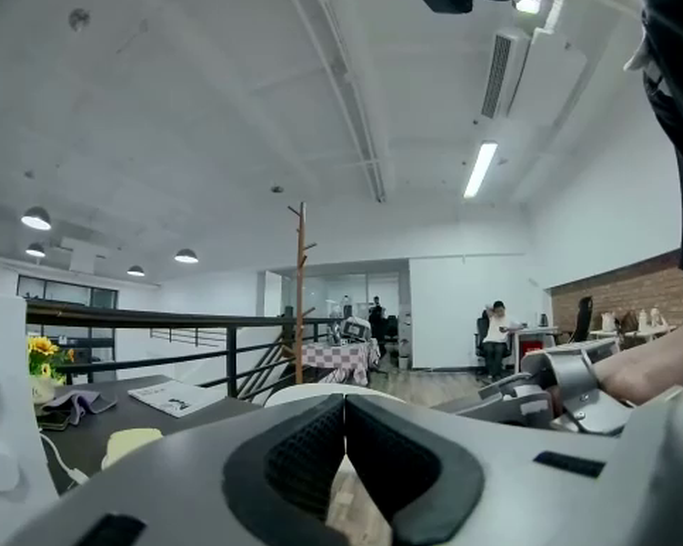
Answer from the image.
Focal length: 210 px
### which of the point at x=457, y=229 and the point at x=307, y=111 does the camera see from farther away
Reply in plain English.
Comparing how far the point at x=457, y=229 and the point at x=307, y=111 are from the camera, the farther is the point at x=457, y=229.

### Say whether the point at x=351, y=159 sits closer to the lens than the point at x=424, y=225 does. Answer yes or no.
yes

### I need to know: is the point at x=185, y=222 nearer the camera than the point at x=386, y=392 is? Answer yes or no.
no

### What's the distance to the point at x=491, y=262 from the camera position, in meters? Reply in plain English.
From where the picture was taken, the point at x=491, y=262 is about 3.60 metres away.

